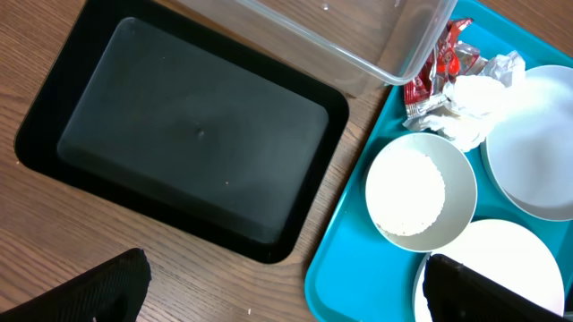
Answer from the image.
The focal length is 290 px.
How far off is the small pale ceramic bowl @ (450, 161) from whoever took this picture?
Answer:
12 inches
How far off is the white plate @ (528, 147) from whoever took this picture?
Answer:
14 inches
How far off is the teal tray @ (359, 283) from whoever took this picture?
Answer:
13 inches
The white plate @ (528, 147), left or right of the fingertips, and how much?
Answer:
Right: 12 inches
Calculate the tool-frame translation, excluding approach, that aligns the gripper with the teal tray @ (359, 283).
Answer:
Right: 3 inches, then down: 8 inches
does the tool need to go right to center on the small pale ceramic bowl @ (450, 161)
Answer:
Yes
